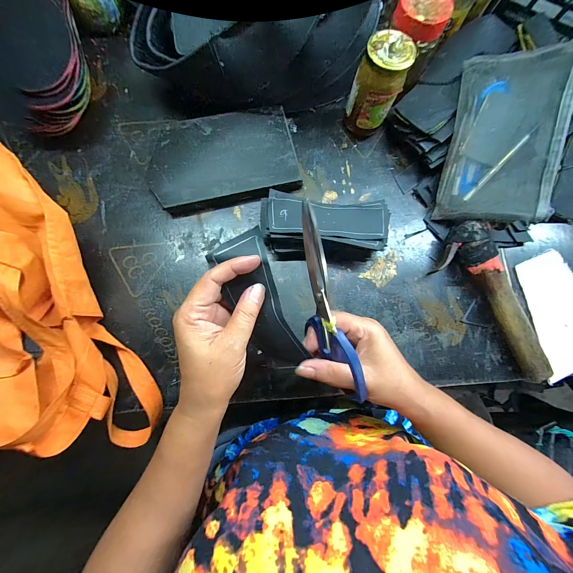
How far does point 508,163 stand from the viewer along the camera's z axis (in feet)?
1.117

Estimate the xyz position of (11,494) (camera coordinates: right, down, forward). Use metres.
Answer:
(-0.993, 0.749, 0.939)

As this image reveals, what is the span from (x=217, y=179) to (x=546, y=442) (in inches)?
28.01

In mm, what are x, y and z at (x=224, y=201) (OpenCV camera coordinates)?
(-87, -120, 370)

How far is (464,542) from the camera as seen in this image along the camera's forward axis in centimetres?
16.1

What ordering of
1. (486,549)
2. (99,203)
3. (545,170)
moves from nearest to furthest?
(486,549)
(545,170)
(99,203)

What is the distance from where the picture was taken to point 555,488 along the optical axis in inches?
10.06

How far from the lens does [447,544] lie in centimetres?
16.2

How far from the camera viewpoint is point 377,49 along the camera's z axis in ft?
0.991

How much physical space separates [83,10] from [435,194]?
0.585 metres

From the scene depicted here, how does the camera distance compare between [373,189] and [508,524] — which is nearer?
[508,524]

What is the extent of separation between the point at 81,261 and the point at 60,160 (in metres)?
0.188

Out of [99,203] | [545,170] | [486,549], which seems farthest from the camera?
[99,203]

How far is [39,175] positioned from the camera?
370 millimetres

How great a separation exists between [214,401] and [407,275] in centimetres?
30.0

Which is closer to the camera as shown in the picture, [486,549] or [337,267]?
[486,549]

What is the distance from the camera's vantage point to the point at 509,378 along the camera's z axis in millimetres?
346

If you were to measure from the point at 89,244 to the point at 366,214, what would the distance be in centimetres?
37.7

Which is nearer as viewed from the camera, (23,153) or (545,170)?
(545,170)

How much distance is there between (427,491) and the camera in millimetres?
190

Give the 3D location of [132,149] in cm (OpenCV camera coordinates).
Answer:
(-23.0, -20.5, 39.0)

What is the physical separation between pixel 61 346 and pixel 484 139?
1.875ft

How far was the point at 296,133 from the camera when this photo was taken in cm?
40.7
